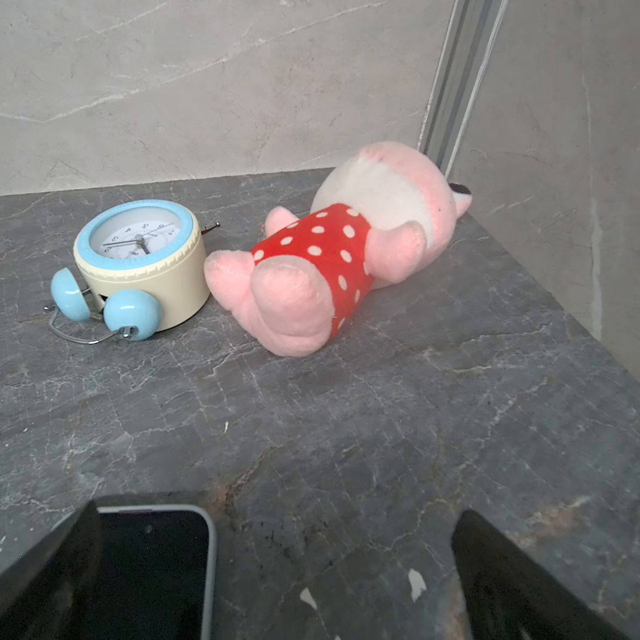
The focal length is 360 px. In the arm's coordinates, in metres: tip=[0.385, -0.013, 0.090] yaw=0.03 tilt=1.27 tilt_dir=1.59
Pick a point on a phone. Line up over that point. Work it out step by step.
Phone: pixel (152, 592)
Where the gripper would land: (272, 597)
Error right in the picture ~ -0.050 m
Error up in the picture ~ 0.001 m
Picture right, in the arm's axes = (cos(yaw), sin(yaw)) = (cos(0.03), sin(0.03)) = (1.000, 0.030)
Picture up, in the arm's axes = (-sin(yaw), cos(yaw)) = (-0.030, 1.000)
Move = error right * picture right + error up * picture up = -0.050 * (1.000, 0.030) + 0.001 * (-0.030, 1.000) = (-0.050, -0.001) m
Target = tip + move = (0.385, -0.013) + (-0.050, -0.001) = (0.335, -0.014) m
Distance to move = sqrt((-0.050)**2 + (-0.001)**2) = 0.050 m
Lined up before moving (within 0.02 m)? 0.050 >= 0.02, so no
